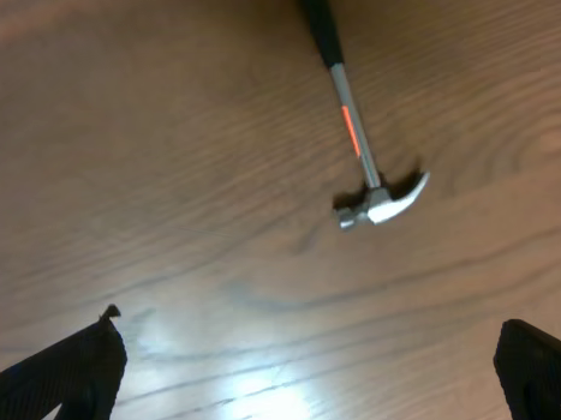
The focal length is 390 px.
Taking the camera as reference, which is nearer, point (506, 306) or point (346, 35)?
point (346, 35)

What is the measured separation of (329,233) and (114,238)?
5.33 inches

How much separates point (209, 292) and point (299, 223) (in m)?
0.073

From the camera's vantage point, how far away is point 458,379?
10.84 inches

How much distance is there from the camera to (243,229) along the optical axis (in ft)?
0.830

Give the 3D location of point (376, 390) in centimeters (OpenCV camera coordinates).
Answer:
(6.8, 12.8, 27.1)

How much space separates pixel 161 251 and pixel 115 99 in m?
0.096

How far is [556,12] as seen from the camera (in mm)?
253

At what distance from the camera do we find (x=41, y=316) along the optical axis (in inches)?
9.83

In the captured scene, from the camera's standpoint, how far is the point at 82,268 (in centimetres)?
24.8

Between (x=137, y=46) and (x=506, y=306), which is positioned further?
(x=506, y=306)

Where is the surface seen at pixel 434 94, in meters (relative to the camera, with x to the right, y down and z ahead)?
(0.103, -0.077, 0.253)

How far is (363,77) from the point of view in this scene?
249 millimetres

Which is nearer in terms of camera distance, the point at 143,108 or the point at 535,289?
the point at 143,108

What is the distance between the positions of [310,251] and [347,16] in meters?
0.153

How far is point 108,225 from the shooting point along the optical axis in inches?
9.72

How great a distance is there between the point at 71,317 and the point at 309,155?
0.593 ft

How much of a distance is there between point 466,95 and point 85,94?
24.2 centimetres

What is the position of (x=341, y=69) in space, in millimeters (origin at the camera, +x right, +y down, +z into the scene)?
(38, -88, 240)

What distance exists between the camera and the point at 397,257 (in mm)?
262

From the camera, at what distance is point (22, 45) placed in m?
0.233
